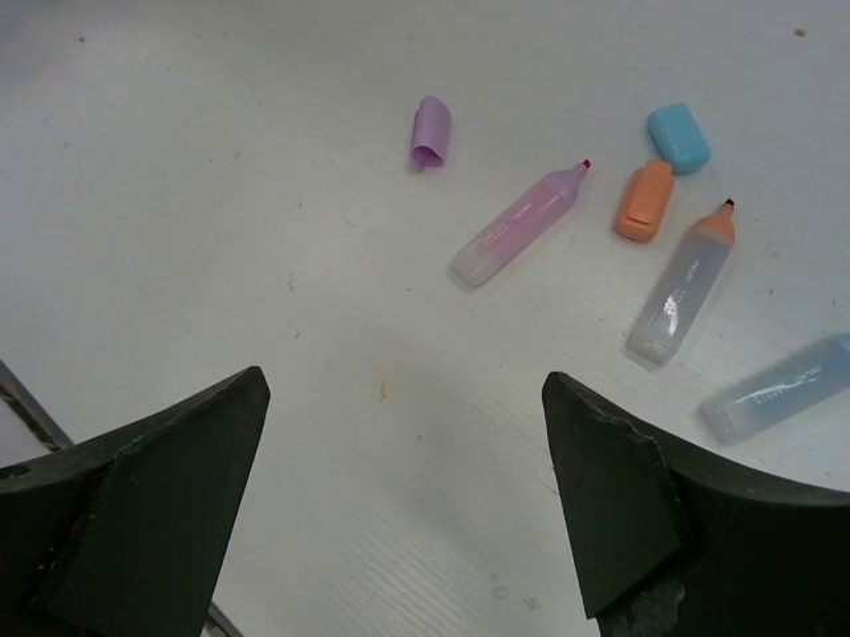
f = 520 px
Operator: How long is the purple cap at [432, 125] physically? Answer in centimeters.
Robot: Around 4.3 centimeters, longest side.
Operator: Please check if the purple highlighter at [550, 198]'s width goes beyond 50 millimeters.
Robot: No
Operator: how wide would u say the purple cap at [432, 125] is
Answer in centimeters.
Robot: About 2.2 centimeters across.
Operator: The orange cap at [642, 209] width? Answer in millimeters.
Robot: Maybe 23 millimeters.
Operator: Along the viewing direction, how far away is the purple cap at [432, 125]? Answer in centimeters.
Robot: Roughly 32.2 centimeters from the viewpoint.
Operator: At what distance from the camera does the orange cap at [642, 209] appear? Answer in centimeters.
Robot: About 28.6 centimeters from the camera.
